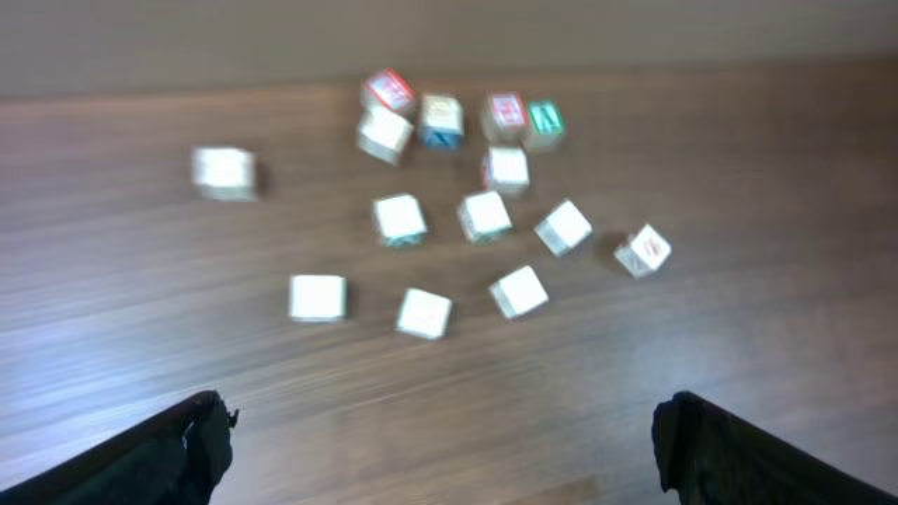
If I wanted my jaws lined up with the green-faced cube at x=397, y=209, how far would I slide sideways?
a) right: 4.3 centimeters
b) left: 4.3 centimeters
b
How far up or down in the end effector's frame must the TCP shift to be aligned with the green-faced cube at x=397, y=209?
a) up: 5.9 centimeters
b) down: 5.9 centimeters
b
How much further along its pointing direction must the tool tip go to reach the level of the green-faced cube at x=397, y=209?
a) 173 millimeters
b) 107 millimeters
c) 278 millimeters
c
